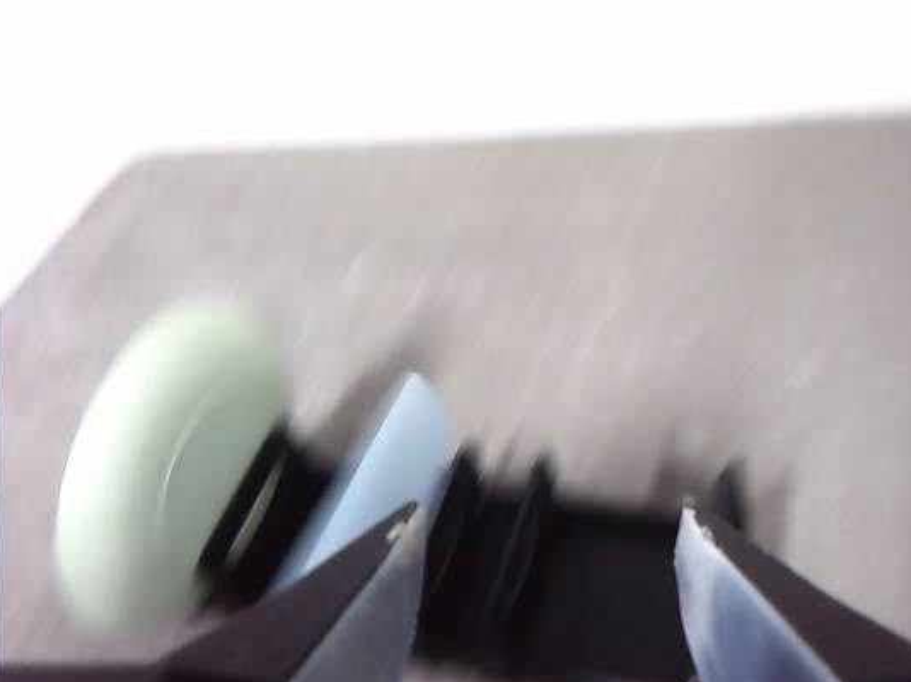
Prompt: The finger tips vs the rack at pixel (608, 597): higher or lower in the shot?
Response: Higher.

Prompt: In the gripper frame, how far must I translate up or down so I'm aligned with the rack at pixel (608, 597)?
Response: Down: 21.5 centimetres.

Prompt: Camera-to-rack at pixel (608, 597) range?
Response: Roughly 45.3 centimetres.

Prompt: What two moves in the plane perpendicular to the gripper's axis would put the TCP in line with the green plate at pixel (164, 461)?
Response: Left: 20.3 centimetres / down: 11.8 centimetres.

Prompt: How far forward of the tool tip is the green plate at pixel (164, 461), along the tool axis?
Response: Roughly 24.7 centimetres.

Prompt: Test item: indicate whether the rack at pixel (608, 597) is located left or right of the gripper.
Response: Right.

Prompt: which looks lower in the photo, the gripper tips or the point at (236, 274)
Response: The gripper tips.

